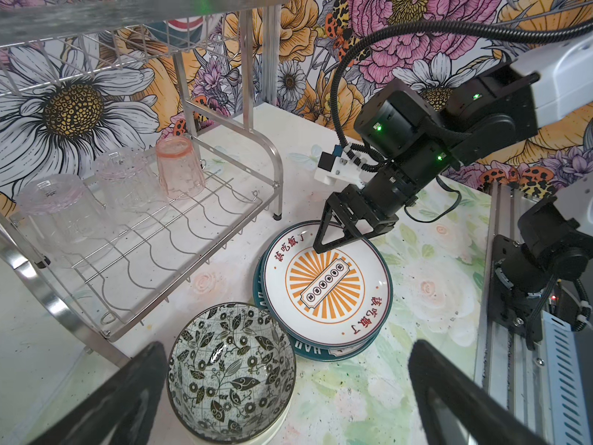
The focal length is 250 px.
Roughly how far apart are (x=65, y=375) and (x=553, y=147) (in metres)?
0.957

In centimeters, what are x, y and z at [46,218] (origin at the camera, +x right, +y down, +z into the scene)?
(-29.5, -0.4, 28.4)

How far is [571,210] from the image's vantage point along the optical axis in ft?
1.115

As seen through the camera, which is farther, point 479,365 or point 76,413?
point 479,365

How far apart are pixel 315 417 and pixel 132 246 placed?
0.368m

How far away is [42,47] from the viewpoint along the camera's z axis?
37.0 cm

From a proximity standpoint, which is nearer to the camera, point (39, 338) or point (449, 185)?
point (39, 338)

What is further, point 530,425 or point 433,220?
point 433,220

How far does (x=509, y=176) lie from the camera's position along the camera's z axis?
0.649 meters

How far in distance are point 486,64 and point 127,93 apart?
0.780 metres

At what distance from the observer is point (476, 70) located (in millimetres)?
569

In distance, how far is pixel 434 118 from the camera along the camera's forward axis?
0.292 meters

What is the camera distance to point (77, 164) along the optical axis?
1.588 ft

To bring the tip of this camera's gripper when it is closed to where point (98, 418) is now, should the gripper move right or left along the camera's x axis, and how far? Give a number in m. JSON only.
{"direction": "left", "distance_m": 0.046}

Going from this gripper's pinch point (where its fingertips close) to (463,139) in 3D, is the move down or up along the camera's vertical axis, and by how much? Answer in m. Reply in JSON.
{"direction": "up", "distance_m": 0.132}

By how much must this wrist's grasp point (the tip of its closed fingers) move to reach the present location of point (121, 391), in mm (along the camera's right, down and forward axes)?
(-46, -3, -25)

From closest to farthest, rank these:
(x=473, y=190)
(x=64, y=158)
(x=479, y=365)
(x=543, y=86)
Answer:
(x=543, y=86), (x=479, y=365), (x=64, y=158), (x=473, y=190)

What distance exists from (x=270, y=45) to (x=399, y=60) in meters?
0.401

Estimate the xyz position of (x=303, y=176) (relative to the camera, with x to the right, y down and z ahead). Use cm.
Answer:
(1.5, -10.4, 59.7)

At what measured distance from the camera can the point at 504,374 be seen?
1.183 ft

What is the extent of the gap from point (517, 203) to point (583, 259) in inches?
12.74

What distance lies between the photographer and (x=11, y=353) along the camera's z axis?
0.301m

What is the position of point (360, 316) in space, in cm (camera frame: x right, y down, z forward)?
(9.0, 12.5, 36.7)

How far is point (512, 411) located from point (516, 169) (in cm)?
53.5

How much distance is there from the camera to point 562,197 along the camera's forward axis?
35.2 centimetres

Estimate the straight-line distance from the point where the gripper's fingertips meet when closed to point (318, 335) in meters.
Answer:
0.269

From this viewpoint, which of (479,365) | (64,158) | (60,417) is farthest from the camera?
(64,158)
